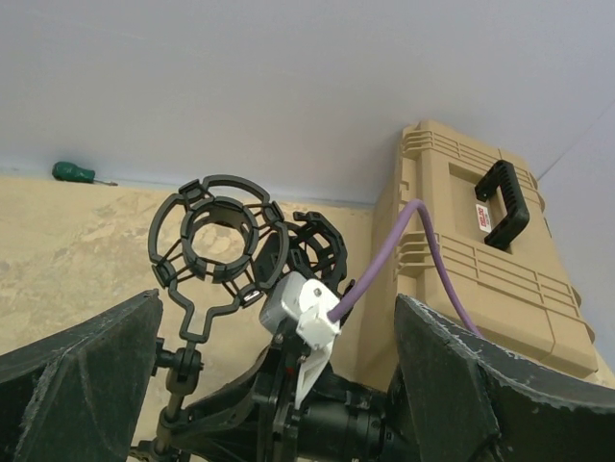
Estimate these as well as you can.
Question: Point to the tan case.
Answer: (483, 279)

